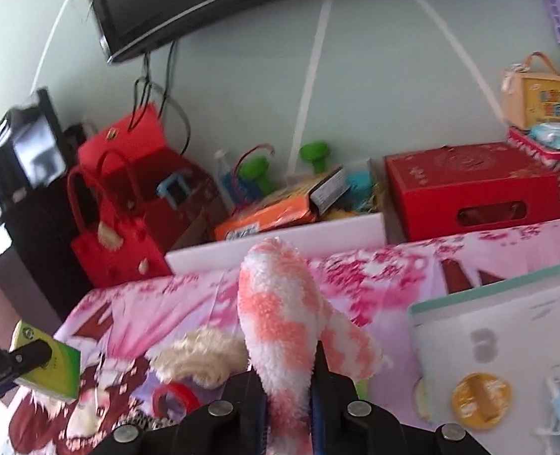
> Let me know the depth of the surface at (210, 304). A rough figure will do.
439 mm
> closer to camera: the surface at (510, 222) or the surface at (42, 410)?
the surface at (42, 410)
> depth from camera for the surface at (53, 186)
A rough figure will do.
679 mm
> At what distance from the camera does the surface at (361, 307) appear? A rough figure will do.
343 mm
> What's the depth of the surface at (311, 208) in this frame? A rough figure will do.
499 mm
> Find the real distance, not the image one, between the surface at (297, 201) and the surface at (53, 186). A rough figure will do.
676 mm
